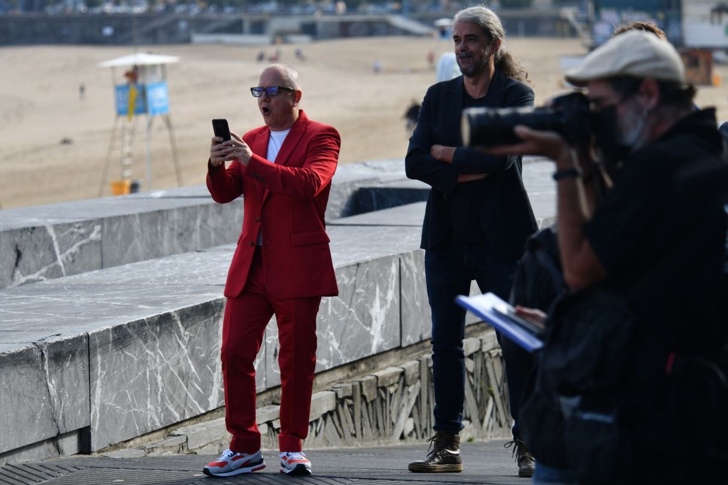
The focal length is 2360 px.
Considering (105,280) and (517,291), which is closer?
(517,291)

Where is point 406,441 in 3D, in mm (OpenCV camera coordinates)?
(256, 1201, 14222)

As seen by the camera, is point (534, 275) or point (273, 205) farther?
point (273, 205)

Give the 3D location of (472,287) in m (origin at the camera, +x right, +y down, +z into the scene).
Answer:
(0.66, 0.28, 14.50)

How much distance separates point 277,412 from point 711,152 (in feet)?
24.6

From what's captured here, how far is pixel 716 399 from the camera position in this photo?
16.0 ft

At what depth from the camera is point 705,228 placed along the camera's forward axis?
187 inches

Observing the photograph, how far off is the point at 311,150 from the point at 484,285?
2.97ft

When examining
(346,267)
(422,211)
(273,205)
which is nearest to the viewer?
(273,205)

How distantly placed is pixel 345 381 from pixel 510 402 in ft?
11.3

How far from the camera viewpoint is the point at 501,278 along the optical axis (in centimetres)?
963

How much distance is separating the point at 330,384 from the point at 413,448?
23.6 inches

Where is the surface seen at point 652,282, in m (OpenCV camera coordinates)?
(0.58, 0.08, 4.75)

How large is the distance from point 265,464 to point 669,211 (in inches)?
219

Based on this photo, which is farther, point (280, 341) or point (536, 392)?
point (280, 341)

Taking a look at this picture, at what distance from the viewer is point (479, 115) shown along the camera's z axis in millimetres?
4945

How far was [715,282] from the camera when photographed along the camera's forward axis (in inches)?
191

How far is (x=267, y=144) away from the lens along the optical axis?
980 cm

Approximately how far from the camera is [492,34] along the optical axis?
31.7 ft

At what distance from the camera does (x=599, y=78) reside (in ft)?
16.7

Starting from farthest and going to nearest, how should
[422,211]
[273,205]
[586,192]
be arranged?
[422,211] > [273,205] > [586,192]

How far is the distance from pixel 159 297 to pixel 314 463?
1.36m

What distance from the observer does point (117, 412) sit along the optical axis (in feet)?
34.1
